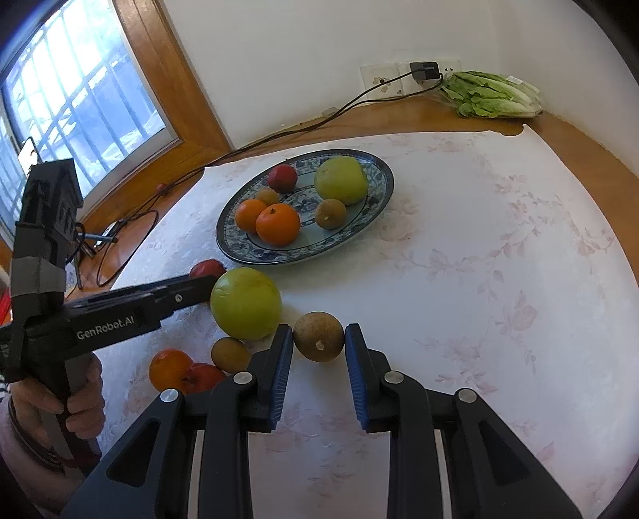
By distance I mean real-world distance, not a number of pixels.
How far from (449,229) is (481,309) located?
0.07 m

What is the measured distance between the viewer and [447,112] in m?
0.34

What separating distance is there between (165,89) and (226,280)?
51.9 centimetres

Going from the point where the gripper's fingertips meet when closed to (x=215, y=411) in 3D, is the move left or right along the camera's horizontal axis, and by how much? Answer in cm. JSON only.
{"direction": "left", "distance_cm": 3.2}

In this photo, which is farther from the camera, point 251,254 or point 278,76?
point 278,76

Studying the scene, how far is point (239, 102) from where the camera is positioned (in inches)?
16.74

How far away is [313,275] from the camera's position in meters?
0.18

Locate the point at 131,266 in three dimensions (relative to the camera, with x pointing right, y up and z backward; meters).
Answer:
(-0.282, 0.003, -0.294)

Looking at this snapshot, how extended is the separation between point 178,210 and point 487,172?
43.5cm

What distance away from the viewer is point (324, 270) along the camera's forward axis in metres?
0.18

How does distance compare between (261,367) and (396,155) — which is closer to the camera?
(261,367)

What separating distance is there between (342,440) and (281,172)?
0.24m

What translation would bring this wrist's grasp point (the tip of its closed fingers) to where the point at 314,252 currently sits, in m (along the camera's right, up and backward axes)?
(-0.004, 0.047, -0.038)

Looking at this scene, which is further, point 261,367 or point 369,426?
point 261,367

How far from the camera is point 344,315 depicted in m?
0.15

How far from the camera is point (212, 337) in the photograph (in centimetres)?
17.0

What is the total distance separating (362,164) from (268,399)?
0.23 metres

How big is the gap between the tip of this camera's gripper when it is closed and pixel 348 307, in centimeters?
3.3

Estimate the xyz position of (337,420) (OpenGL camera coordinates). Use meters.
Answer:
(0.010, -0.079, -0.111)

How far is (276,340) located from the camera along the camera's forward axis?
0.10 metres

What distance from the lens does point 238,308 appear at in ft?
0.43

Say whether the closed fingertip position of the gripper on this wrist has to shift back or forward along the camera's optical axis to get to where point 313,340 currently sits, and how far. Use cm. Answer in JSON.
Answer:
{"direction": "back", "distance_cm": 2.0}

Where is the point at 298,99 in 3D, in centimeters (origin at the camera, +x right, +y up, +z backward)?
(-4.5, 37.2, -44.5)

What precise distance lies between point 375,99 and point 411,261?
0.48 meters

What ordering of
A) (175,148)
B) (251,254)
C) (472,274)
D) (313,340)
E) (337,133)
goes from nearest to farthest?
(313,340) → (472,274) → (251,254) → (337,133) → (175,148)

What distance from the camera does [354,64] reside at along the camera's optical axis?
39.5cm

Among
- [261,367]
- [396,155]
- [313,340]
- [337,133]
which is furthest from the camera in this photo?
[337,133]
